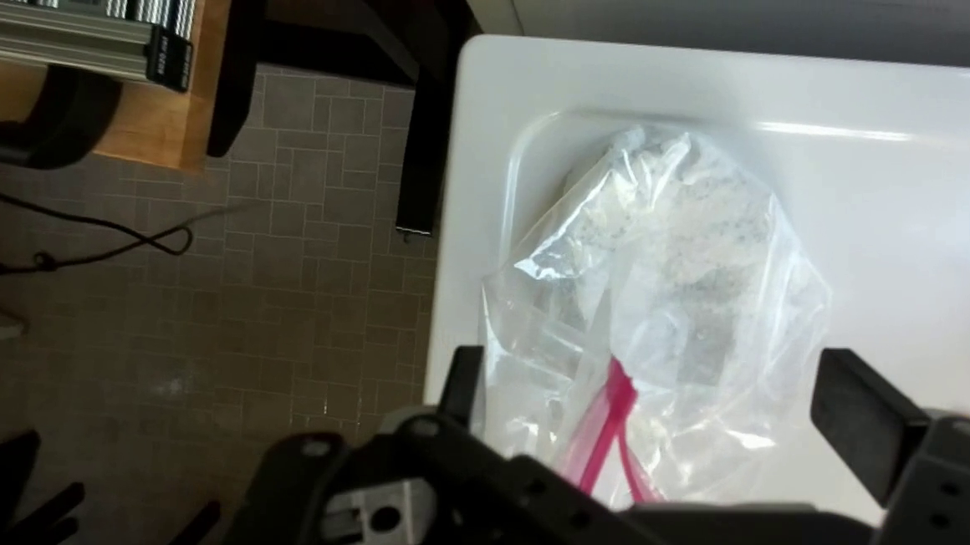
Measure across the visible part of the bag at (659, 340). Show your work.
Actual size ≈ 17.1 cm
Edges: (527, 233), (773, 434)
Size in pixels = √((773 - 527)² + (434 - 233)²) = 318 px
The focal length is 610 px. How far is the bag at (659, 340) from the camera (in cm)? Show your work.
Distance = focal length · actual size / size in pixels = 610 · 17.1 / 318 = 32.8 cm
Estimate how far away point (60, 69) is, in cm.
42.7
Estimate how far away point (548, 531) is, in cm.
8.2
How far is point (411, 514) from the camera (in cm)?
11.5
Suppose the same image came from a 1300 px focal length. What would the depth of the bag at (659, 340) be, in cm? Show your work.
Distance = focal length · actual size / size in pixels = 1300 · 17.1 / 318 = 69.9 cm
